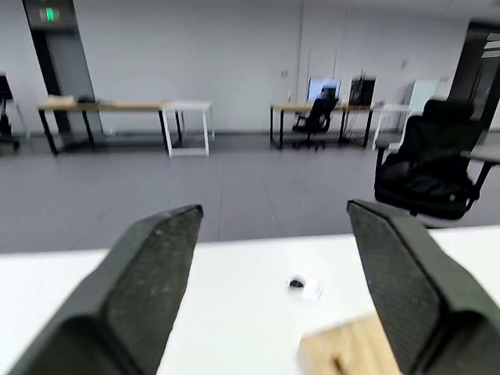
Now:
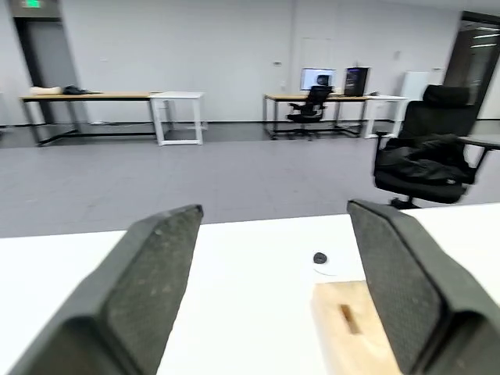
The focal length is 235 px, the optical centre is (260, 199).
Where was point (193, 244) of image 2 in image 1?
on the gripper
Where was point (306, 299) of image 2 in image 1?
[279, 326]
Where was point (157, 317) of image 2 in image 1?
on the gripper
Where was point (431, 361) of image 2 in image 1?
on the gripper
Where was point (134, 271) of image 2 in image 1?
on the gripper
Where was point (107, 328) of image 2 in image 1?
on the gripper
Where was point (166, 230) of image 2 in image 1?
on the gripper
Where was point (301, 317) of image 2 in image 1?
[272, 344]
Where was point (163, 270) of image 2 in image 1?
on the gripper
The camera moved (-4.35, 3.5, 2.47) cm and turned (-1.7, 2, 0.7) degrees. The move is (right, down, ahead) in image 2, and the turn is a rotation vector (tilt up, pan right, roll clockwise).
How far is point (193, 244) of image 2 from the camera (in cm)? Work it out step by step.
Same point in image 1: it moves with the camera, so can't triangulate
Depth ≈ 9.2 cm
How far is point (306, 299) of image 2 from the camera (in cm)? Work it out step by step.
Same point in image 1: (279, 326)
Lens distortion: small
Without the rotation = (279, 326) rotated by (1.7, -2, -0.7) degrees = (272, 317)
Parallax in x = 272 - 306 = -34 px
Pixels from centre = 272 - 260 = 12 px
Depth = (focal length * move right - pixels from centre * move ahead) / parallax = (235 * (-4.35) - 12 * 2.47) / (-34) = (-1022.25 - 29.64) / (-34) = -1051.89 / (-34) = 30.9 cm
